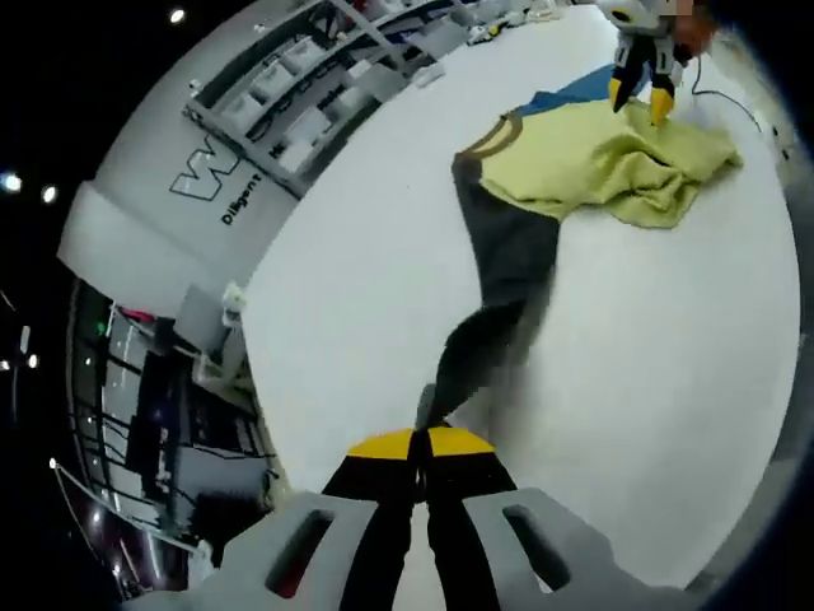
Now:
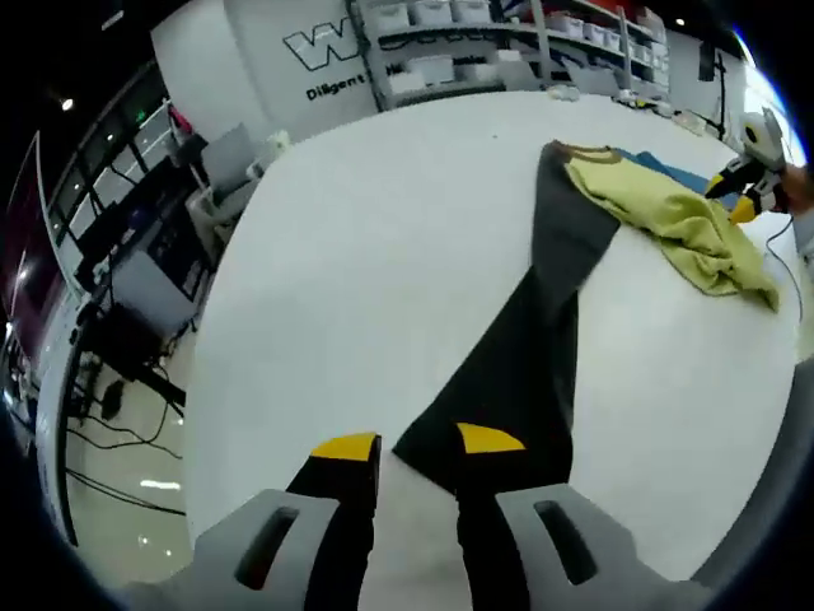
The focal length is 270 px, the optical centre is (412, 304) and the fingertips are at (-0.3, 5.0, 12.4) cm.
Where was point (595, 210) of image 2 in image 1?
[531, 217]
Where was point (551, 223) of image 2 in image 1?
[498, 274]
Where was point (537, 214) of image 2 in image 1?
[479, 263]
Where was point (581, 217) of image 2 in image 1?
[522, 238]
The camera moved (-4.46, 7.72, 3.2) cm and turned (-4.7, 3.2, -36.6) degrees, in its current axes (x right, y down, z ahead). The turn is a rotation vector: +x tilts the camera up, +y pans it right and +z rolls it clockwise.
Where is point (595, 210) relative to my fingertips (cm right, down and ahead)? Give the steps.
In image 1: (531, 217)
Lens distortion: too large to triangulate
Depth ≈ 21.8 cm
Right of the camera ≈ 18.9 cm
Down from the camera ≈ -9.6 cm
Offset = (right, down, depth) − fingertips = (18.9, -9.6, 21.8) − (-0.3, 5.0, 12.4) = (19.2, -14.6, 9.4) cm
Between the fingers? no
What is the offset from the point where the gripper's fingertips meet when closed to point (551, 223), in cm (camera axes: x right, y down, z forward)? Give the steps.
In image 1: (498, 274)
Lens distortion: too large to triangulate
Depth ≈ 22.0 cm
Right of the camera ≈ 13.0 cm
Down from the camera ≈ -7.6 cm
Offset = (right, down, depth) − fingertips = (13.0, -7.6, 22.0) − (-0.3, 5.0, 12.4) = (13.3, -12.6, 9.6) cm
Between the fingers? no
